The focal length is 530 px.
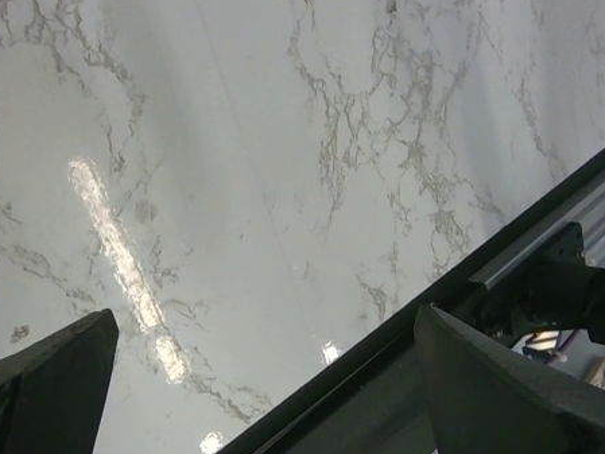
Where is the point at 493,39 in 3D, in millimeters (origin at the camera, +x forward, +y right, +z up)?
(491, 170, 167)

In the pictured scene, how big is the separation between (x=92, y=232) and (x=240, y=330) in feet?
0.388

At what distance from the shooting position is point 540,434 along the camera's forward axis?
3.16 inches

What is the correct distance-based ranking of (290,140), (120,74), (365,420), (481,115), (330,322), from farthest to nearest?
(481,115), (365,420), (330,322), (290,140), (120,74)

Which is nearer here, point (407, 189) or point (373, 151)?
point (373, 151)

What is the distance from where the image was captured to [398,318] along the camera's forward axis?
44.9 cm

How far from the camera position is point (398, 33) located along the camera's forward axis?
0.414m

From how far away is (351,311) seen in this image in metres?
0.409

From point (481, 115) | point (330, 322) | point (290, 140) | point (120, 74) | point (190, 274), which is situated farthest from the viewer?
point (481, 115)

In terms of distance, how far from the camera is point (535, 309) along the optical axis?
54.2 cm

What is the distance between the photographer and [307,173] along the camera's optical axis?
370 mm

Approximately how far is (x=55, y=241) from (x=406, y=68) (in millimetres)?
291

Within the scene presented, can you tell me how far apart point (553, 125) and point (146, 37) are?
444 mm

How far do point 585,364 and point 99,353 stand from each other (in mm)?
677

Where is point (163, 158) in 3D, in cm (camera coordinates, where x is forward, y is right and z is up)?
(30.3, -8.0, 4.0)

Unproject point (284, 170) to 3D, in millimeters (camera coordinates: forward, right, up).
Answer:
(357, -12, 38)

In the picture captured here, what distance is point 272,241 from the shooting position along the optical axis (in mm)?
356

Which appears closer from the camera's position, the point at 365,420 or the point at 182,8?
the point at 182,8

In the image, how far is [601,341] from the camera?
0.503m

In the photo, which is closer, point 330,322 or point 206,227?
point 206,227

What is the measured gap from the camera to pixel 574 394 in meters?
0.087

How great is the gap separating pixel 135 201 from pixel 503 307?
1.267 feet

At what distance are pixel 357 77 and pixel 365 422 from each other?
269 millimetres
